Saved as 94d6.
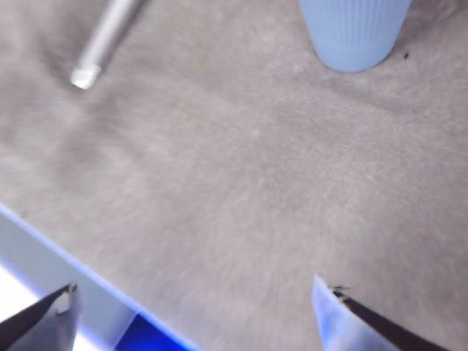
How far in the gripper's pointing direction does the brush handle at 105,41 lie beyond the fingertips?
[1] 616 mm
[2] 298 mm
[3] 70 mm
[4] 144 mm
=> 2
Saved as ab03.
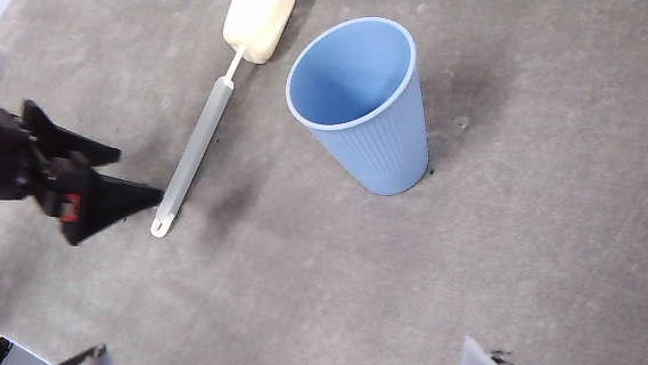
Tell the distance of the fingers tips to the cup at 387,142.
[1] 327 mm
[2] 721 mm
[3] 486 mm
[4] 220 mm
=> 4
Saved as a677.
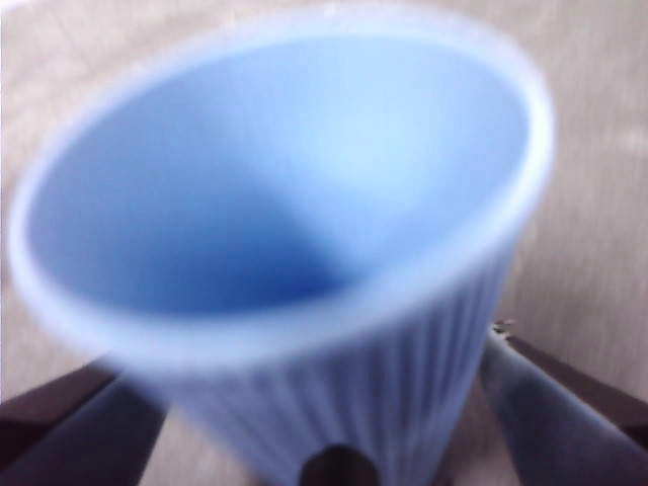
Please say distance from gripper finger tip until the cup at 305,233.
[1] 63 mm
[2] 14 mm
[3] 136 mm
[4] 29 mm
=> 4
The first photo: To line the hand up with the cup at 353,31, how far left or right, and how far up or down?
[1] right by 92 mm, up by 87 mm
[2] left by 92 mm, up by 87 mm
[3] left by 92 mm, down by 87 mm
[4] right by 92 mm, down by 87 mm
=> 1
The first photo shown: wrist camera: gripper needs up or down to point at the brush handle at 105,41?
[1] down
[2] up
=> 2
